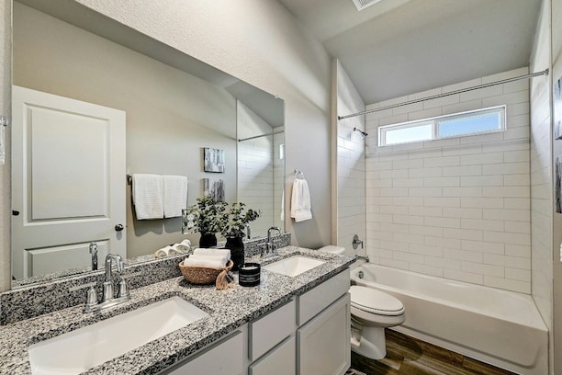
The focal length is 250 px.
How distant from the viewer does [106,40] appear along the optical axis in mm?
1113

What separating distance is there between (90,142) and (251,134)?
3.31 ft

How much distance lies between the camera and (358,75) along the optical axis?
9.54 ft

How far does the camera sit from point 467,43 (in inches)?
90.0

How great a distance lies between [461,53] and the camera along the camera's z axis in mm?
2383

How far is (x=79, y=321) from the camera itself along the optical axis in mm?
835

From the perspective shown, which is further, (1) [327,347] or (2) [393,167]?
(2) [393,167]

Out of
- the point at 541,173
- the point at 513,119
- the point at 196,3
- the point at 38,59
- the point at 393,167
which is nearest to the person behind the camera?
the point at 38,59

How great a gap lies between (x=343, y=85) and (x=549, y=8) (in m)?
1.60

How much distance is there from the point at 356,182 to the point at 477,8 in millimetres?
1877

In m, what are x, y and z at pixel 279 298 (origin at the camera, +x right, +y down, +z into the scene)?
(-0.01, 0.47, 1.07)

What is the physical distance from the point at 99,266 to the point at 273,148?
4.45 ft

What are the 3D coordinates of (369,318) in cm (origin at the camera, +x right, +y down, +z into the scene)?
(70, 103, 198)

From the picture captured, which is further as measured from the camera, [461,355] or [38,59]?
[461,355]

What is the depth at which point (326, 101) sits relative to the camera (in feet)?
8.72

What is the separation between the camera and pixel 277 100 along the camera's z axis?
204 centimetres

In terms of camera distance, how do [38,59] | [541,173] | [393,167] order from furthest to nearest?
[393,167], [541,173], [38,59]

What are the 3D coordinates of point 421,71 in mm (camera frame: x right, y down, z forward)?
(1484, -1225, 2646)

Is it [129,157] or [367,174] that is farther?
[367,174]

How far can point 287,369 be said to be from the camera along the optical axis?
1165mm

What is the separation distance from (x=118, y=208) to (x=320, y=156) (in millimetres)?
1838

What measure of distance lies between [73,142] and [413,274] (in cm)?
326

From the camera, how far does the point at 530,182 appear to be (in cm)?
236
